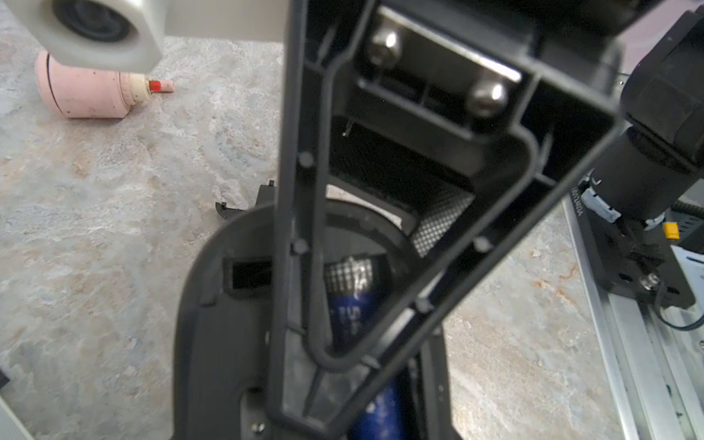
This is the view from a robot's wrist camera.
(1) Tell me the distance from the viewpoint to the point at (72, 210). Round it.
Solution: 27 cm
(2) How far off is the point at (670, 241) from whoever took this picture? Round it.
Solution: 35 cm
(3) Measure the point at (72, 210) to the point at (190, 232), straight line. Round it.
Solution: 9 cm
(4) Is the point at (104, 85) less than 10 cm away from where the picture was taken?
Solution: no
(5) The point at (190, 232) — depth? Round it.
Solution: 27 cm
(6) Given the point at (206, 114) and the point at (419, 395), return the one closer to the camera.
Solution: the point at (419, 395)
